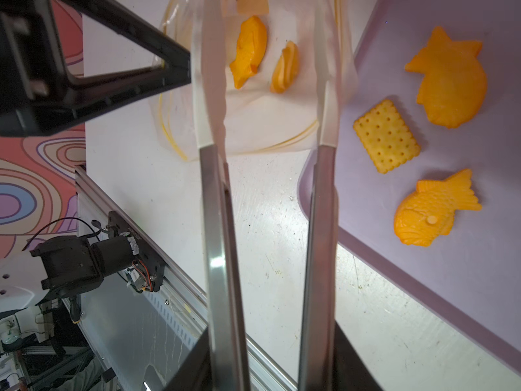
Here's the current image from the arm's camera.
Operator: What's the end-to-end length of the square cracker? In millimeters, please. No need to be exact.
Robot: 49 mm
